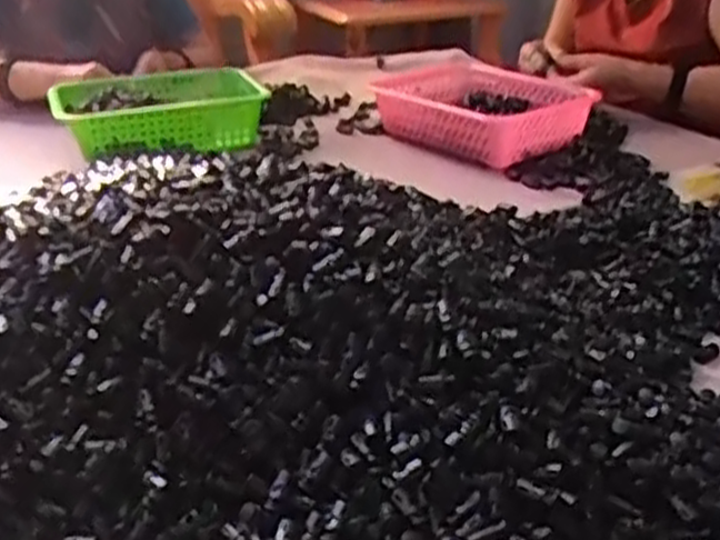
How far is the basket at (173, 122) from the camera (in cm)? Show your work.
Opposite edges: (50, 112), (270, 95)
Real size ≈ 33.2 cm
Apparent size = √((270 − 50)² + (112 − 95)²) = 221 px
Focal length ≈ 850 px
Depth = focal length × real size / apparent size = 850 × 33.2 / 221 = 127.7 cm
